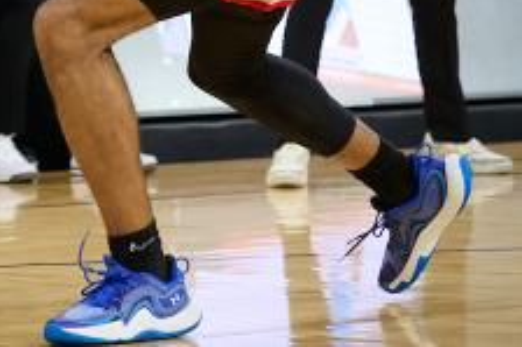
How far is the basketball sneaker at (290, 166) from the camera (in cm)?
921.9
